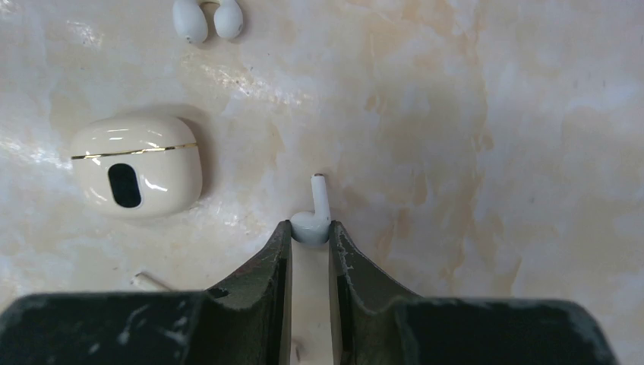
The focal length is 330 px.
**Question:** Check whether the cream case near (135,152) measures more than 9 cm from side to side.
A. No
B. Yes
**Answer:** A

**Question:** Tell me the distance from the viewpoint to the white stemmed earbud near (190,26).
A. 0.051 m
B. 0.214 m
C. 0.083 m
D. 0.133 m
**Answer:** D

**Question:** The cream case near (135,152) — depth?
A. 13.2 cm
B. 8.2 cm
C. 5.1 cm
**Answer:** A

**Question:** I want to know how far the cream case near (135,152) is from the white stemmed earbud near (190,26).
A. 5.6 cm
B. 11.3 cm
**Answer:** A

